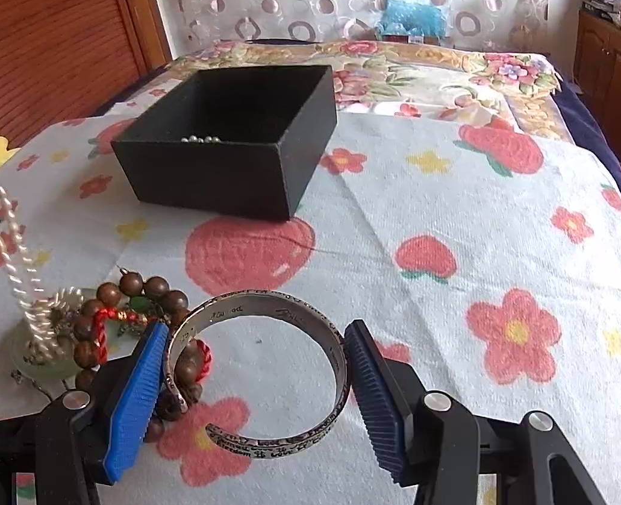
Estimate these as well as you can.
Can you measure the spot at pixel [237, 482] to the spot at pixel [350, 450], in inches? 1.9 in
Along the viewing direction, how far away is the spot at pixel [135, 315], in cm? 16.7 cm
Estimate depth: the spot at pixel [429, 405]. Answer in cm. 7.8 cm
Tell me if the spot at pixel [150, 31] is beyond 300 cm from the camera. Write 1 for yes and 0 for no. 0
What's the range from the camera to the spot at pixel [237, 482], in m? 0.130 m
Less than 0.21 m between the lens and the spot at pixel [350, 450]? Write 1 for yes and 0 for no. 1
